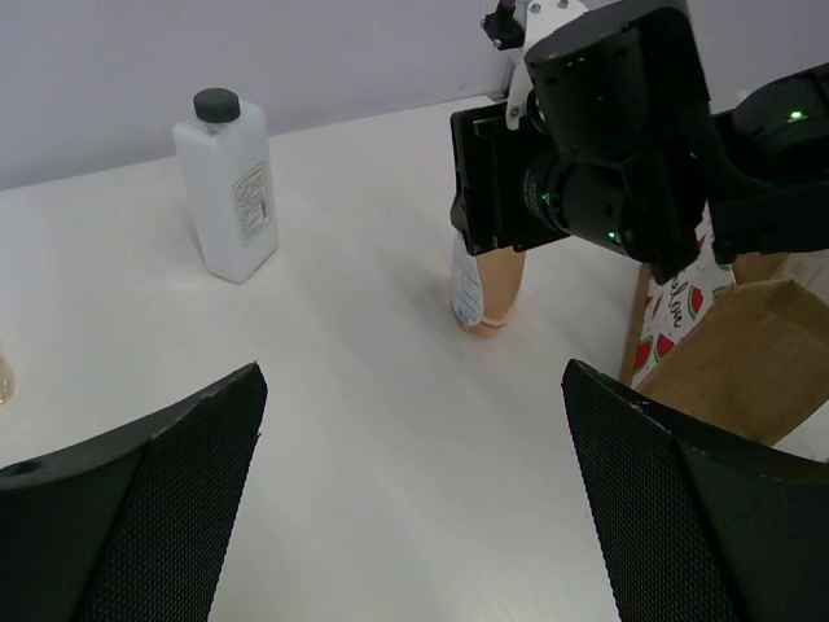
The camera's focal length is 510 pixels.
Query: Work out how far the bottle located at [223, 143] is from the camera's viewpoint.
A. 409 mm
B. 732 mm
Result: A. 409 mm
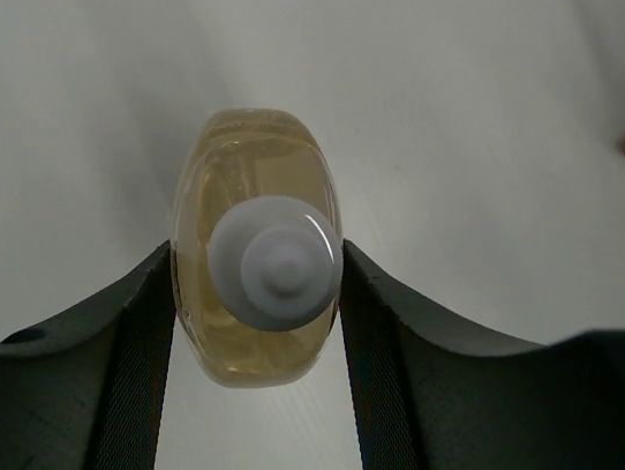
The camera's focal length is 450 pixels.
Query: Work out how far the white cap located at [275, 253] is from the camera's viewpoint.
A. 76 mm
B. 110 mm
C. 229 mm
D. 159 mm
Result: B. 110 mm
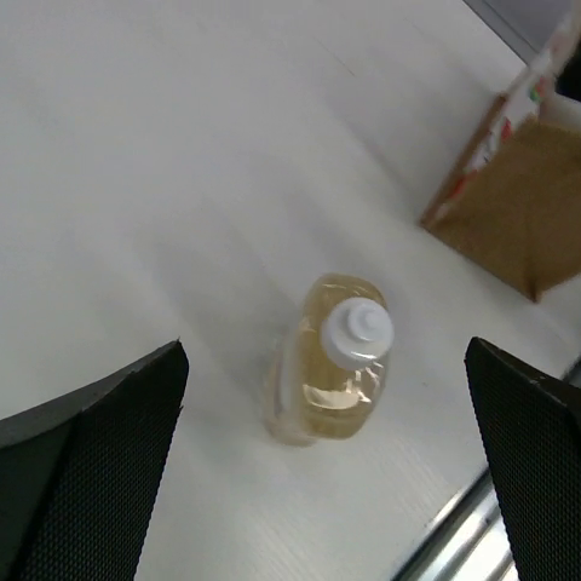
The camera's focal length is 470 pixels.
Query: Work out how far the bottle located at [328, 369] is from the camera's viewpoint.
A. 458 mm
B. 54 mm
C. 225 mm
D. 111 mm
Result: C. 225 mm
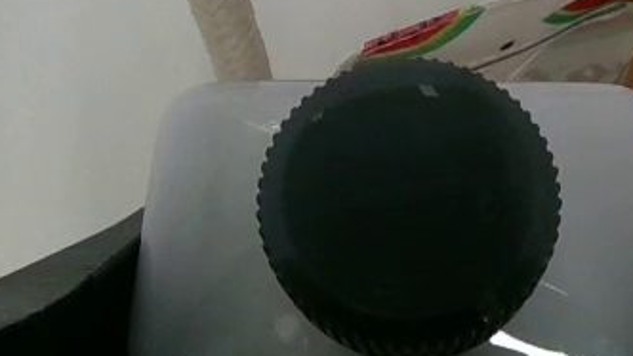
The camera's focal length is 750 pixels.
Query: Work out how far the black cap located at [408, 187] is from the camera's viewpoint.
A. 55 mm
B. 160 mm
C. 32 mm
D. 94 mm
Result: D. 94 mm
